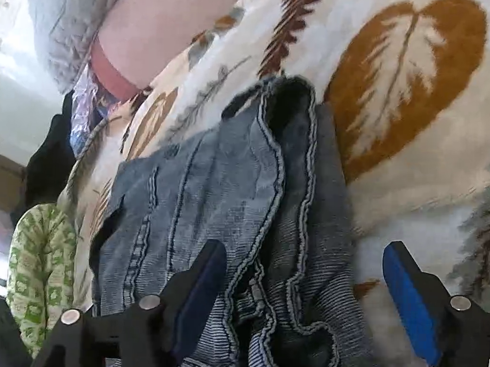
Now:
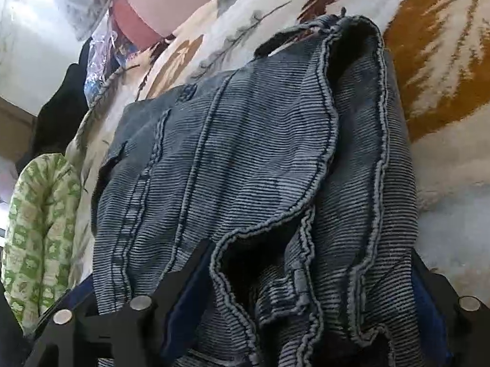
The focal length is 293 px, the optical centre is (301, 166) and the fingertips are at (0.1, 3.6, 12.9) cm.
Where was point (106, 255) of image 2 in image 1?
[118, 284]
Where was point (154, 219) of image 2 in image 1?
[153, 252]
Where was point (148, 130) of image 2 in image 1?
[142, 184]
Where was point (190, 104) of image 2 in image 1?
[174, 161]
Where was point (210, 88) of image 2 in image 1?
[188, 146]
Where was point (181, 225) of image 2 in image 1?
[170, 252]
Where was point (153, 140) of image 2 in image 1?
[148, 192]
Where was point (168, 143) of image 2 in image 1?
[160, 193]
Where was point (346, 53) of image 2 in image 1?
[283, 113]
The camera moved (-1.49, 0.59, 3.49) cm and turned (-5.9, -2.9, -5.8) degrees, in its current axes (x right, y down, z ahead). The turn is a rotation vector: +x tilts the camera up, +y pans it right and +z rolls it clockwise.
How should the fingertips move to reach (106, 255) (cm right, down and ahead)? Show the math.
Same point in image 1: (118, 284)
Lens distortion: too large to triangulate
Depth ≈ 12.2 cm
Right of the camera ≈ -10.1 cm
Down from the camera ≈ 4.6 cm
Offset = (right, down, depth) - fingertips = (-10.1, 4.6, 12.2) - (0.1, 3.6, 12.9) = (-10.2, 1.0, -0.7) cm
Between the fingers? no
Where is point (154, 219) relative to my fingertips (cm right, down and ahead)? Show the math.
Same point in image 1: (153, 252)
Lens distortion: too large to triangulate
Depth ≈ 12.0 cm
Right of the camera ≈ -6.7 cm
Down from the camera ≈ 2.4 cm
Offset = (right, down, depth) - fingertips = (-6.7, 2.4, 12.0) - (0.1, 3.6, 12.9) = (-6.8, -1.2, -0.9) cm
Between the fingers? no
